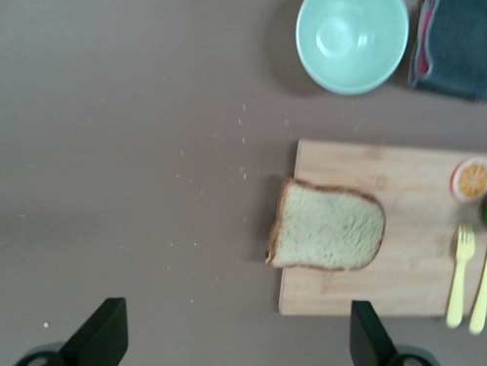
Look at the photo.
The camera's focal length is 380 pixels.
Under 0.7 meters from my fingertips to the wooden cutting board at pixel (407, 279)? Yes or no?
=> Yes
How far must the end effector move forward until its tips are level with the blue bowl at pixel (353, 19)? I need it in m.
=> Roughly 0.274 meters ahead of the tips.
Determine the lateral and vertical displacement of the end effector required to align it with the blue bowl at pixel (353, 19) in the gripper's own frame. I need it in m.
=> You'd move 0.108 meters right and 0.195 meters up.
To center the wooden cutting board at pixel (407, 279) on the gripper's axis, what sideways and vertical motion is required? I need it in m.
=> Shift 0.208 meters right and 0.131 meters down.
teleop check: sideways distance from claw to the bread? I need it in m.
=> Roughly 0.090 meters right for the bread.
